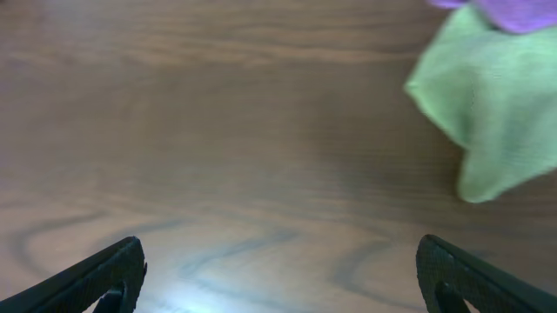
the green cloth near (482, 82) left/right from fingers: 16.1 cm right.
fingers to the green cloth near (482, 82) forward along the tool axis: 15.3 cm.
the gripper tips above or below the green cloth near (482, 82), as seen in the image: Below.
